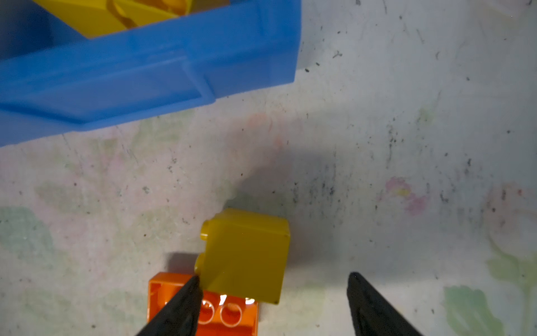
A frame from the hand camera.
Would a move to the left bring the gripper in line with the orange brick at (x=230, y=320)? yes
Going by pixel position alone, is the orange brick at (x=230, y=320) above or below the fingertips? below
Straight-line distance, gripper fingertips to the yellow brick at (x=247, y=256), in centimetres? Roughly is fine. 2
